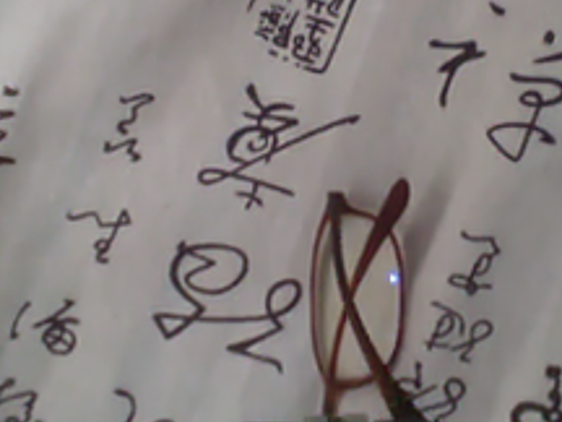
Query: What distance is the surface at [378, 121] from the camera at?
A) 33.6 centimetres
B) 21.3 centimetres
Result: A) 33.6 centimetres
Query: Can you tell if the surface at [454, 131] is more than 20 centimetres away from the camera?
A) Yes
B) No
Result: A) Yes
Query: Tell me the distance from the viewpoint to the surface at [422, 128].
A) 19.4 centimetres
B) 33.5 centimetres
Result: B) 33.5 centimetres
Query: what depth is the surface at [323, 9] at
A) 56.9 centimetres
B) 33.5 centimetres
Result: B) 33.5 centimetres
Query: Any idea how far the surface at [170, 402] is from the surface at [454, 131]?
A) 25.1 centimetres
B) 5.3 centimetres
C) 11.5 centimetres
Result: C) 11.5 centimetres
